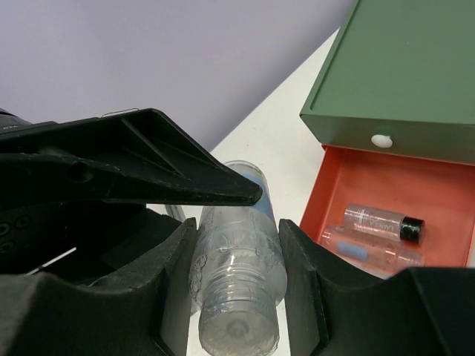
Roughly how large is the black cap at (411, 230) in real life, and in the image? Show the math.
Physical size ~ 2.7 cm
Opposite edges: (409, 241), (414, 218)
Apparent size = sqrt((414 - 409)**2 + (241 - 218)**2) = 24 px
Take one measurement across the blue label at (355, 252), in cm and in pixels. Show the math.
Physical size ~ 3.7 cm
Opposite edges: (337, 246), (367, 256)
Apparent size = sqrt((367 - 337)**2 + (256 - 246)**2) = 32 px
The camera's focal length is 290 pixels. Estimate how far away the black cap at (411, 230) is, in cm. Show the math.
Distance from the camera = focal length * physical size / apparent size = 290 * 2.7 / 24 = 32.6 cm
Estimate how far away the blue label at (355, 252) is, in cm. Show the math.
Distance from the camera = focal length * physical size / apparent size = 290 * 3.7 / 32 = 33.5 cm
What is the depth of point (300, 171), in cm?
58.3
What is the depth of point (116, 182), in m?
0.118
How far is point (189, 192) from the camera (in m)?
0.127
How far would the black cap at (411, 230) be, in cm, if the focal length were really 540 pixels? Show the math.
Distance from the camera = focal length * physical size / apparent size = 540 * 2.7 / 24 = 60.8 cm
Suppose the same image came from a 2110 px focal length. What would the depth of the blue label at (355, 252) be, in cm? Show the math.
Distance from the camera = focal length * physical size / apparent size = 2110 * 3.7 / 32 = 244.0 cm
